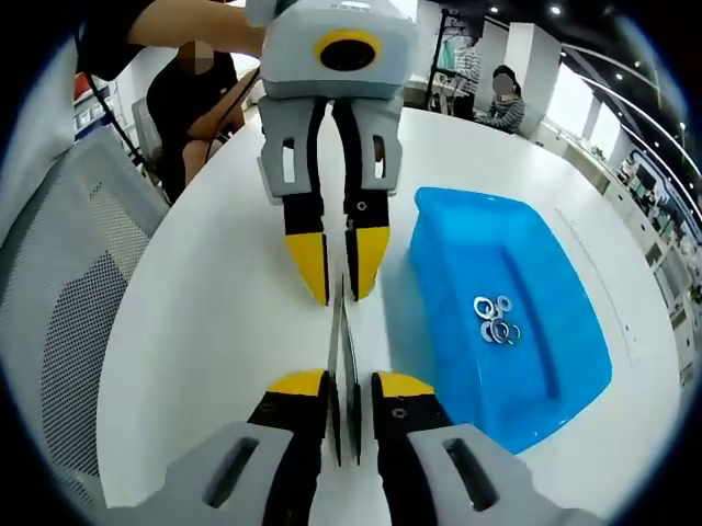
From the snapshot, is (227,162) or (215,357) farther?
(227,162)

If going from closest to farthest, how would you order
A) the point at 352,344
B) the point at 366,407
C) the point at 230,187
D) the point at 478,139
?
the point at 366,407
the point at 352,344
the point at 230,187
the point at 478,139

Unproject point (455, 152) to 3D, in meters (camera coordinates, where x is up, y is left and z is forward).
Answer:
(0.197, -0.176, 0.333)

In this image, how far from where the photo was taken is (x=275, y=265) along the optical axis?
167mm

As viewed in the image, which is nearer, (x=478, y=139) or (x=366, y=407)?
(x=366, y=407)

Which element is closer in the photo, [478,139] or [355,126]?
[355,126]

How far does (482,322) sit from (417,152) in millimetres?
272

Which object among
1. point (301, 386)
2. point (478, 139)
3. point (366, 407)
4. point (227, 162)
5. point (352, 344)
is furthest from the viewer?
point (478, 139)

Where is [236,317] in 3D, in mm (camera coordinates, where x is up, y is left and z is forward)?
(-33, 77, 138)

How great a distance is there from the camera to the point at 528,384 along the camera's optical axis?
0.365 feet

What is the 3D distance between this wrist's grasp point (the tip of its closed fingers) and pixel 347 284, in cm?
6.2

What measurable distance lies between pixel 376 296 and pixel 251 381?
0.098 m

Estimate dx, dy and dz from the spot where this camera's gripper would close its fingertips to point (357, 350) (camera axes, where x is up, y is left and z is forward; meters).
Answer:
(0.013, 0.001, 0.006)

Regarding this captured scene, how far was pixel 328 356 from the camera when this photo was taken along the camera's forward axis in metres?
0.128

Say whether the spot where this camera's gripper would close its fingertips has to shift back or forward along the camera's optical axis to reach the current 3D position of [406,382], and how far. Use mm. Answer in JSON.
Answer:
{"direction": "back", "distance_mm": 35}

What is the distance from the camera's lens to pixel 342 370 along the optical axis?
4.84 inches

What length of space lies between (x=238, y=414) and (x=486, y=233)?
0.229 meters

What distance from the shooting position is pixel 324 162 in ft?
0.888

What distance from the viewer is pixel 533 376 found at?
11.4cm

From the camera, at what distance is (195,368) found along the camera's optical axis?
112mm

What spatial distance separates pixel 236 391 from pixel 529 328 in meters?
0.210

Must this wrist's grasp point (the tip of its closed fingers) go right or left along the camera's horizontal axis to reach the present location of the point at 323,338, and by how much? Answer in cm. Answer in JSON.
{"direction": "left", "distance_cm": 2.2}

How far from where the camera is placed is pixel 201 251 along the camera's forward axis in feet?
0.563

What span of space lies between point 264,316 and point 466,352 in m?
0.120

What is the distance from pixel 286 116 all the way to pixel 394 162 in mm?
67

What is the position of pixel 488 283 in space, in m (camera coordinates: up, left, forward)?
(-0.013, -0.110, 0.164)

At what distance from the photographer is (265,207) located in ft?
0.687
